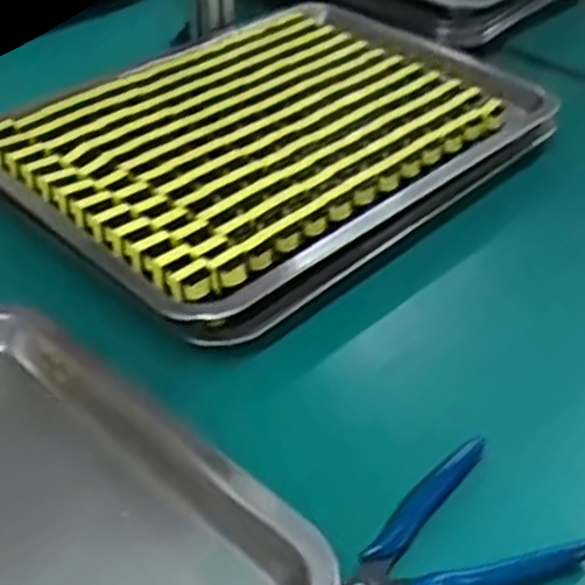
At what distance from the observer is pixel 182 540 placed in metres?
0.40

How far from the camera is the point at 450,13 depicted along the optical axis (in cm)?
74.9

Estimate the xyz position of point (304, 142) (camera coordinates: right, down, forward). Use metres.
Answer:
(0.009, -0.109, 0.588)

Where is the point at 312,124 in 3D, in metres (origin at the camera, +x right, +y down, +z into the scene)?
(0.015, -0.126, 0.607)

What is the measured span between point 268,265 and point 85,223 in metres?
0.12

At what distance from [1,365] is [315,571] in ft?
0.77

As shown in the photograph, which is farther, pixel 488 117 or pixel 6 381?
pixel 488 117

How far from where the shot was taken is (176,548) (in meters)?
0.40

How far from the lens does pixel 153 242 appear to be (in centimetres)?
49.5

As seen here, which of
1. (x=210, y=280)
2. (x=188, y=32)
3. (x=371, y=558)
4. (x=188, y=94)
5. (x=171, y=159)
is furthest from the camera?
(x=188, y=32)

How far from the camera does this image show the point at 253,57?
696 millimetres

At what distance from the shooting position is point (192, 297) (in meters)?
0.47

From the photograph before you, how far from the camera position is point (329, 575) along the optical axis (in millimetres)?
350

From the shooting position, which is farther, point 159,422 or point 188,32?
point 188,32

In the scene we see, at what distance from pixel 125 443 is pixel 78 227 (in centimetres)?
16.3

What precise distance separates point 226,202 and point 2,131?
184mm

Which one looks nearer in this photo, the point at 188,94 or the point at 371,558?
the point at 371,558

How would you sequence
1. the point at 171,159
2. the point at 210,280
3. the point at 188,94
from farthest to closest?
the point at 188,94 > the point at 171,159 > the point at 210,280

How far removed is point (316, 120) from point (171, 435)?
0.29 m

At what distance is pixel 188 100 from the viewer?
63.5 centimetres

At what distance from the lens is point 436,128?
0.61 m

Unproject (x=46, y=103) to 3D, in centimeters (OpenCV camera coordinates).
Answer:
(-19.0, -14.6, 63.1)

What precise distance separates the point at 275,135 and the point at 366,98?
82 mm
